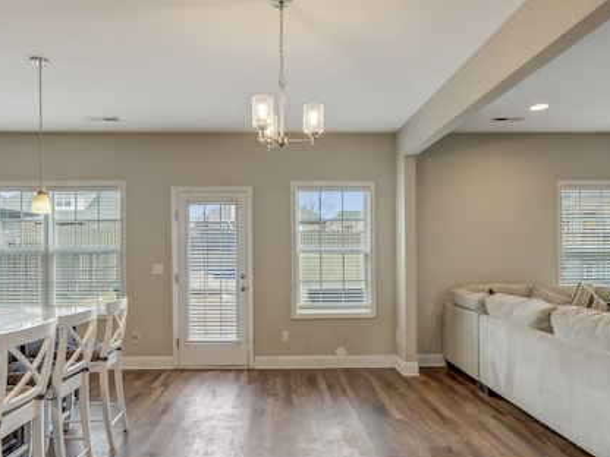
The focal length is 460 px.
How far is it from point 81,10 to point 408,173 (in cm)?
350

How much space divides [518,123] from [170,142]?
3.85 meters

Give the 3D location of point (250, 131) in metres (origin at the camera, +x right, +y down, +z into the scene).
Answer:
(-0.63, -1.10, 5.30)

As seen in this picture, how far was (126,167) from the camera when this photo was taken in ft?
17.4

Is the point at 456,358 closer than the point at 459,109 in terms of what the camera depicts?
No

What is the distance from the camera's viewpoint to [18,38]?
298 cm

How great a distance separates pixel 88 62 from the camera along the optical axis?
3369mm

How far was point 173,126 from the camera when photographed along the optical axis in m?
5.06

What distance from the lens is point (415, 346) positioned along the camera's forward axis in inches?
201

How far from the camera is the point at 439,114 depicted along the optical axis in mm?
4014

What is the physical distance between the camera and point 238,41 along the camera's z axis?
3078 mm

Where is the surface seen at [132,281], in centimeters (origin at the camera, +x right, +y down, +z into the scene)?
(-198, 62, 522)

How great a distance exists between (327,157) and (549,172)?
2.59m

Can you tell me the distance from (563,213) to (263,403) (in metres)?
4.11

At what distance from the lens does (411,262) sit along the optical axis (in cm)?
505

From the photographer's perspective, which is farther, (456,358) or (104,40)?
(456,358)

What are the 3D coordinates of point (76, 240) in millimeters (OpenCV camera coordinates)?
(-2630, 148, 5252)

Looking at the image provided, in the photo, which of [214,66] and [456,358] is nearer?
[214,66]

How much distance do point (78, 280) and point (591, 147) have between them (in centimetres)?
617

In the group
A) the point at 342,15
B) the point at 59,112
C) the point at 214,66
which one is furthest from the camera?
the point at 59,112

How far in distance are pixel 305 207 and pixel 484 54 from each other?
106 inches

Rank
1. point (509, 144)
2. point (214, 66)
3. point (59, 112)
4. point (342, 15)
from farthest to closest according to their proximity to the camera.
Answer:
1. point (509, 144)
2. point (59, 112)
3. point (214, 66)
4. point (342, 15)

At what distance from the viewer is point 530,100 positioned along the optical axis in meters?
4.34
